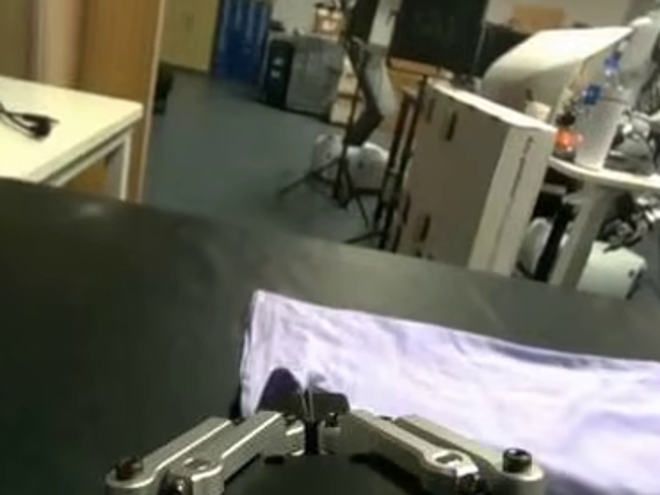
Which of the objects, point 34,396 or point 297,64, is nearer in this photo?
point 34,396

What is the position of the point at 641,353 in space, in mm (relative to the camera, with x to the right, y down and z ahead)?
(283, 97, 554)

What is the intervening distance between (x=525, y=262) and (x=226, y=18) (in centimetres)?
511.8

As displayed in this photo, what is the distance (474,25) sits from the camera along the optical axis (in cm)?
212.8

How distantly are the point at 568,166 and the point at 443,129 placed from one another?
38.7 centimetres

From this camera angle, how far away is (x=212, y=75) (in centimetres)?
704.0

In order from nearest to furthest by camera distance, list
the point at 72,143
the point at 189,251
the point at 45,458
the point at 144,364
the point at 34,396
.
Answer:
the point at 45,458, the point at 34,396, the point at 144,364, the point at 189,251, the point at 72,143

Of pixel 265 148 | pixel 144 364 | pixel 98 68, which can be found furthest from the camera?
pixel 265 148

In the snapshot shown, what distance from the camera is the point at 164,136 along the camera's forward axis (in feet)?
13.94

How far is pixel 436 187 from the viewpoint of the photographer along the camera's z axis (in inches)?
67.82

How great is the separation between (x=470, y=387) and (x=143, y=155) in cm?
181.3

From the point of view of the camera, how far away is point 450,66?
2182 mm

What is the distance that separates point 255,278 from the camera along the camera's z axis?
51.3 centimetres

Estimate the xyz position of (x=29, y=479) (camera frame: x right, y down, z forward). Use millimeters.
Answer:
(-143, 110, 262)

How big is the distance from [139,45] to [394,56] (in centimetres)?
94.0

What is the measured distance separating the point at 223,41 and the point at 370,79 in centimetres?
399.5

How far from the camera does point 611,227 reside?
2.37 m

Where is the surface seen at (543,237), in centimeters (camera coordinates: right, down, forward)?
(107.8, -4.8, 306.9)

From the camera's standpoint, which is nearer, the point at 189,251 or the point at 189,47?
the point at 189,251

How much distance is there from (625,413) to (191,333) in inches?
12.02

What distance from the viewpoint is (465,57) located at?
215.8 cm

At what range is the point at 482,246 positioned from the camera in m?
1.40

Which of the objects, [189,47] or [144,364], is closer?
[144,364]
